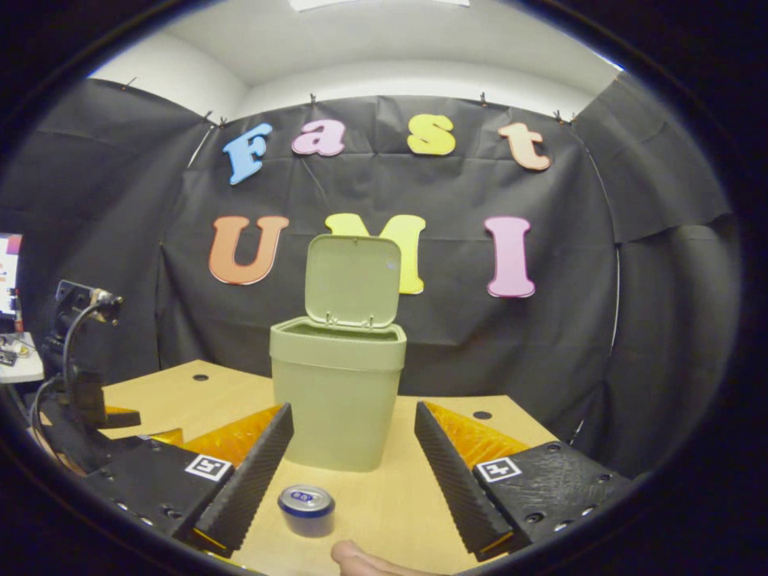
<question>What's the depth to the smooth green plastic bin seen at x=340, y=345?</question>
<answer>~32.5 centimeters</answer>
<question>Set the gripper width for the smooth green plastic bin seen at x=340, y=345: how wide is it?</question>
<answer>~18.6 centimeters</answer>
